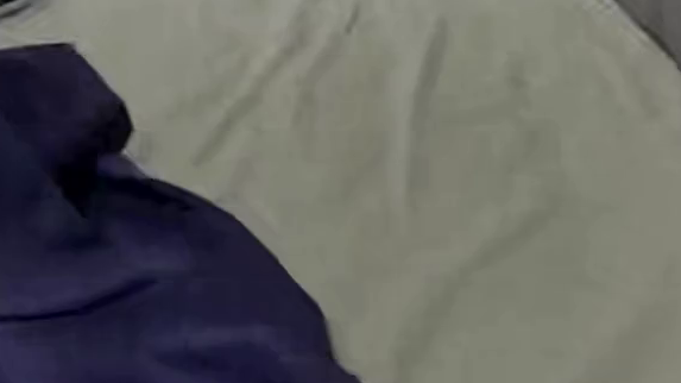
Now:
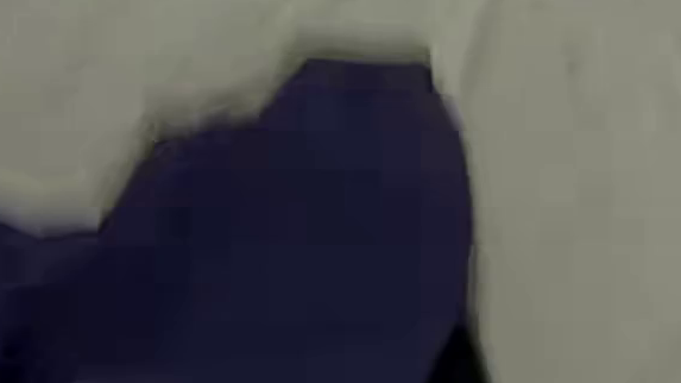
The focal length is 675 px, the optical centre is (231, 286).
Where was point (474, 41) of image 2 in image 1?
[424, 76]
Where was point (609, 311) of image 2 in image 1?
[570, 310]
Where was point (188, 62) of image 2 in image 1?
[160, 128]
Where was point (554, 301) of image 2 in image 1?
[519, 308]
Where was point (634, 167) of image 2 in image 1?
[581, 177]
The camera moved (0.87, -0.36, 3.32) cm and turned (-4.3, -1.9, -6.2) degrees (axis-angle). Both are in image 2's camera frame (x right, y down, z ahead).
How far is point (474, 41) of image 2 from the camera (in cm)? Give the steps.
Match in image 1: (424, 76)
Lens distortion: too large to triangulate
Estimated depth ~ 49.4 cm
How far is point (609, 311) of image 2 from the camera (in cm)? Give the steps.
Match in image 1: (570, 310)
Lens distortion: too large to triangulate
Estimated depth ~ 29.6 cm
